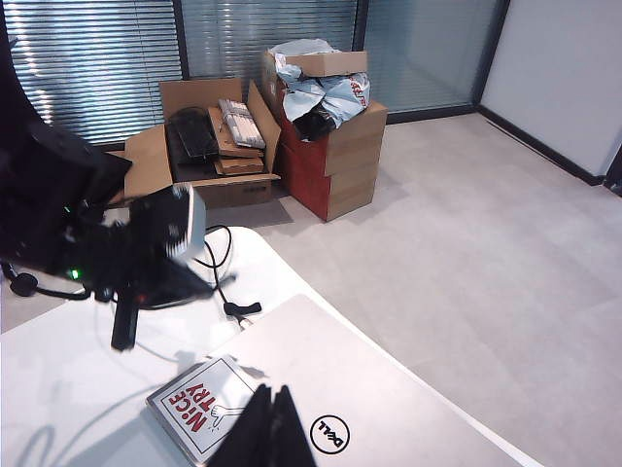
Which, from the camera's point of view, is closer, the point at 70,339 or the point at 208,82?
the point at 70,339

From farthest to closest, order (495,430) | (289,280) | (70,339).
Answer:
(495,430) > (289,280) > (70,339)

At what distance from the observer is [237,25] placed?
6.940 ft

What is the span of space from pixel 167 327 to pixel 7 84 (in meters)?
1.227

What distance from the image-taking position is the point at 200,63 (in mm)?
2152

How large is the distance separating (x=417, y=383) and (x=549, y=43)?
95.36 inches

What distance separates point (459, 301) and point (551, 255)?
20.53 inches

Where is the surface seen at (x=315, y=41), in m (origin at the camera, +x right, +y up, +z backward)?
(-0.006, 0.817, -1.904)

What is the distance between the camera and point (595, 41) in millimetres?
2087

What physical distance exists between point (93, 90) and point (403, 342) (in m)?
1.729

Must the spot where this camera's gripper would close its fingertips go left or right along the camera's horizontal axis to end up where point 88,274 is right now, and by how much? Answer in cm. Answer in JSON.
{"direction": "left", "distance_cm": 18.6}

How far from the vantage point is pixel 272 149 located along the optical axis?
1.891 metres

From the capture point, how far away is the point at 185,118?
212.2 cm

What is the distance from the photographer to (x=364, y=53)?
1597mm

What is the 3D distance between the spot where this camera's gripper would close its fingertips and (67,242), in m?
0.342

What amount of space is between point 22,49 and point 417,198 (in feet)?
5.864

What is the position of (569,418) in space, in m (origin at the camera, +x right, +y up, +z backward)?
(0.699, -0.518, -1.228)

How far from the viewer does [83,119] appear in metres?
2.056

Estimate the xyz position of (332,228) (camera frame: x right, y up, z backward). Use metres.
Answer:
(0.068, 0.016, -1.848)

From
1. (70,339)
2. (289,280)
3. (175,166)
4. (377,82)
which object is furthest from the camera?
(377,82)

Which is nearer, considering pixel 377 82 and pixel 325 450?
pixel 325 450

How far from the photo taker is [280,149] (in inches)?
77.50

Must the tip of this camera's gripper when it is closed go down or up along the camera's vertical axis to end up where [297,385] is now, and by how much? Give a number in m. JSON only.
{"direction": "down", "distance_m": 0.131}

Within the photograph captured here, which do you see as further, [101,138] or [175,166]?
[101,138]

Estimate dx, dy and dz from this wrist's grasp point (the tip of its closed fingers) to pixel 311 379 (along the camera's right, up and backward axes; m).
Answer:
(0.003, -0.127, -0.396)

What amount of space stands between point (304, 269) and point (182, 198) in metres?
1.270

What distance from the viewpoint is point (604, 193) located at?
219.1 cm
